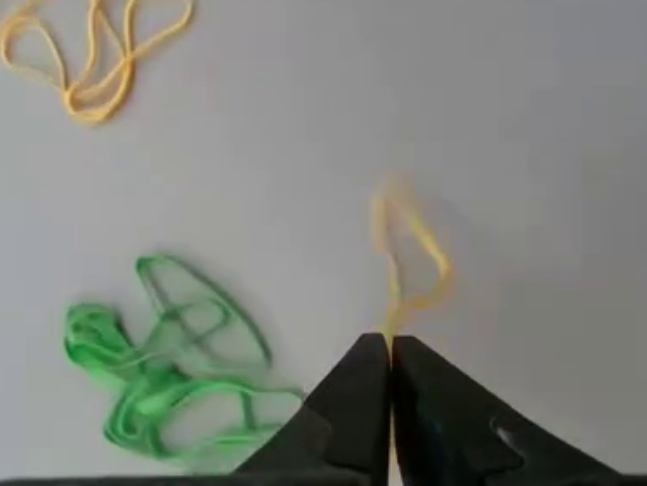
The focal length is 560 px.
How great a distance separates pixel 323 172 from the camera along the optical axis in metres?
0.255

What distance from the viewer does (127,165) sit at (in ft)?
0.922

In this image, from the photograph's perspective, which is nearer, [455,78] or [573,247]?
[573,247]

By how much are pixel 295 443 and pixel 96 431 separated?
23.2 cm

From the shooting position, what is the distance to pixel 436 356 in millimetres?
94

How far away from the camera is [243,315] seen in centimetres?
25.3

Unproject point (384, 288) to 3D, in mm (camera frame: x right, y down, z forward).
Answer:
(26, 20, 240)

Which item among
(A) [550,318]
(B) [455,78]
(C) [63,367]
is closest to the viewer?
(A) [550,318]

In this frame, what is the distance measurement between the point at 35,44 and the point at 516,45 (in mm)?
246

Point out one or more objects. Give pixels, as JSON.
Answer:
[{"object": "yellow band", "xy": [405, 268]}]

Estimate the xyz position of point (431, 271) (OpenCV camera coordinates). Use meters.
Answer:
(0.046, 0.012, 0.237)

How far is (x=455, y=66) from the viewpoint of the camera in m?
0.249

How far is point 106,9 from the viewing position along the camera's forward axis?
0.298 m

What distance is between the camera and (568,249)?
225 mm

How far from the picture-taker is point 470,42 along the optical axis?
24.9cm

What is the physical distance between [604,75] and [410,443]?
20.6 centimetres

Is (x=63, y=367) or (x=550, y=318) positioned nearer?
(x=550, y=318)

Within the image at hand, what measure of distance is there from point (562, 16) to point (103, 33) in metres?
0.224
